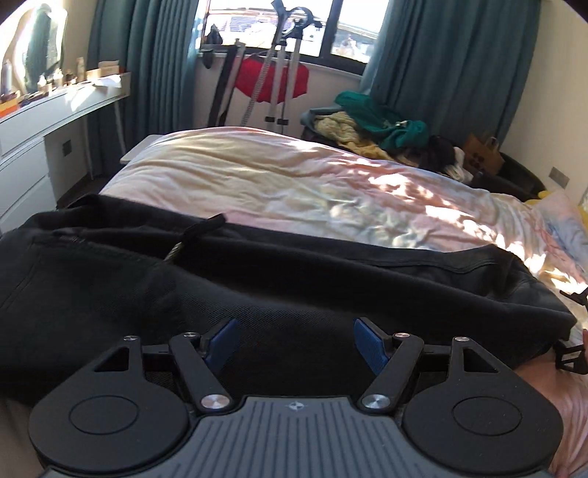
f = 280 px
Would the spot at pixel (x=115, y=306) be farther from the viewpoint than the spot at pixel (x=303, y=217)? No
Let me know the depth of the spot at pixel (x=261, y=119). Use millimetres. Just the number. 1372
closer to camera: the spot at pixel (x=207, y=115) or the spot at pixel (x=168, y=184)? spot at pixel (x=168, y=184)
What's the distance between the spot at pixel (x=303, y=217) and the spot at pixel (x=207, y=115)? Use millimetres. Just the number. 1572
Where along the depth axis is the spot at pixel (x=264, y=270), counting from the camera? Use millimetres. Just the number. 244
In this picture, how far from the camera is the spot at pixel (x=229, y=246)? Use millimetres. Just the number. 245
how far apart the spot at pixel (x=115, y=306) and the spot at pixel (x=264, y=270)
Use millimetres. Just the number. 132
Can you estimate how far the spot at pixel (x=261, y=119) is from the spot at pixel (x=229, y=246)? Use millimetres. Just the number. 1358
